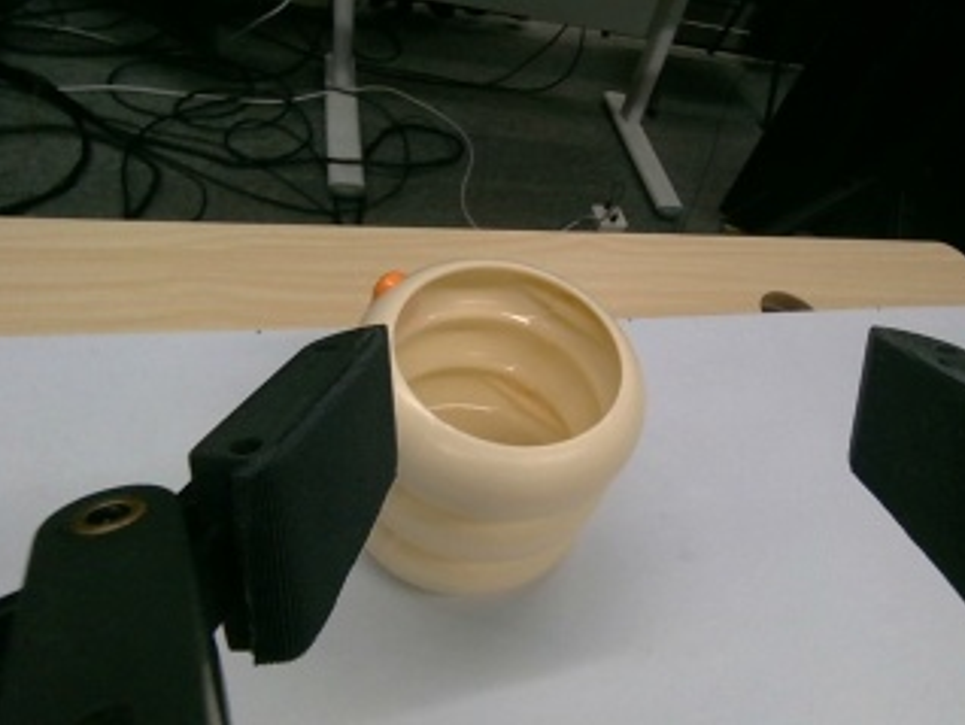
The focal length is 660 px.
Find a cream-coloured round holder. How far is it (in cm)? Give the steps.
Pixel: (517, 383)
Edge pixels: (502, 261), (506, 589)
Size in pixels = √((506 - 502)² + (589 - 261)²) = 328 px
Actual size ≈ 12.6 cm
Depth = focal length × actual size / size in pixels = 660 × 12.6 / 328 = 25.4 cm
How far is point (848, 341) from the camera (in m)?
0.440
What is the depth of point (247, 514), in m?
0.063
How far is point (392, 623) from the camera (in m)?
0.249
